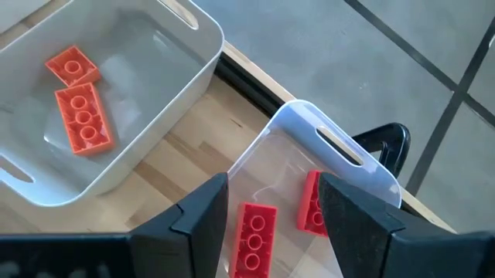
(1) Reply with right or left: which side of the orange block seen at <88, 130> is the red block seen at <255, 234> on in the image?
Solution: right
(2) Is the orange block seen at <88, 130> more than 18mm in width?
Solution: yep
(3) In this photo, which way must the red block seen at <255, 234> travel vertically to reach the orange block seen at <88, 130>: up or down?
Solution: up
